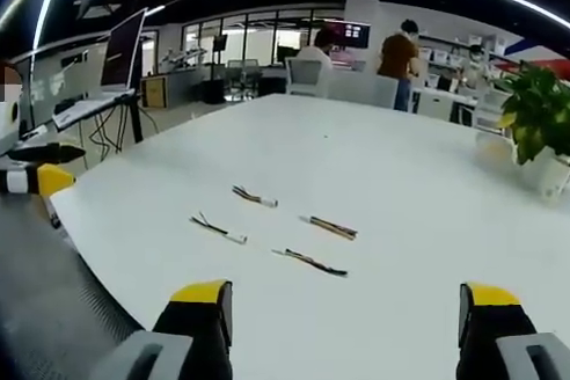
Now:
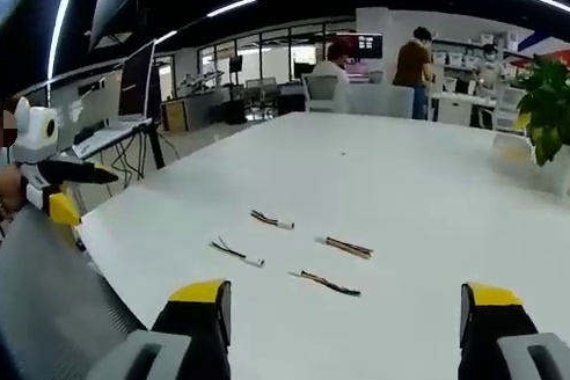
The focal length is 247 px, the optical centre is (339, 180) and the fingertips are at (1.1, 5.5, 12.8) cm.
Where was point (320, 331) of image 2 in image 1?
[307, 312]
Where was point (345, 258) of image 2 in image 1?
[330, 238]
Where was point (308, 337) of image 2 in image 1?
[295, 318]
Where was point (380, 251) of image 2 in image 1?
[365, 233]
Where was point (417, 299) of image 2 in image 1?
[404, 282]
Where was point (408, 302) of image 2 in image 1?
[395, 285]
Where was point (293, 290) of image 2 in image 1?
[278, 268]
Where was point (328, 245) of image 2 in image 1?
[312, 224]
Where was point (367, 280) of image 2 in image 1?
[353, 261]
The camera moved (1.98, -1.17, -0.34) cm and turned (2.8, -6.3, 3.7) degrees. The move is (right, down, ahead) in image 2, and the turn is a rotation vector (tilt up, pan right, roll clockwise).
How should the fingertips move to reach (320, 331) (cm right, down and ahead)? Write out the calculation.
Match in image 1: (307, 312)
Lens distortion: large, but it mostly cancels out here
Without the rotation = (307, 312) rotated by (-2.8, 6.3, -3.7) degrees = (343, 328)
Parallax in x = 343 - 320 = 23 px
Pixels from centre = 343 - 339 = 4 px
Depth = (focal length * move right - pixels from centre * move ahead) / parallax = (247 * 1.98 - 4 * (-0.34)) / 23 = (489.06 - (-1.36)) / 23 = 490.42 / 23 = 21.3 cm
Right of the camera ~ -2.0 cm
Down from the camera ~ 15.2 cm
Offset = (right, down, depth) - fingertips = (-2.0, 15.2, 21.3) - (1.1, 5.5, 12.8) = (-3.1, 9.7, 8.5) cm
Would the fingertips close on that exact spot? no
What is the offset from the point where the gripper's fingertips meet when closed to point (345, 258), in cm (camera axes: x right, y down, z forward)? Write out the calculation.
Match in image 1: (330, 238)
Lens distortion: small
Without the rotation = (330, 238) rotated by (-2.8, 6.3, -3.7) degrees = (361, 251)
Parallax in x = 361 - 345 = 16 px
Pixels from centre = 361 - 339 = 22 px
Depth = (focal length * move right - pixels from centre * move ahead) / parallax = (247 * 1.98 - 22 * (-0.34)) / 16 = (489.06 - (-7.48)) / 16 = 496.54 / 16 = 31.0 cm
Right of the camera ~ 0.8 cm
Down from the camera ~ 10.3 cm
Offset = (right, down, depth) - fingertips = (0.8, 10.3, 31.0) - (1.1, 5.5, 12.8) = (-0.3, 4.8, 18.2) cm
Would the fingertips close on that exact spot? no
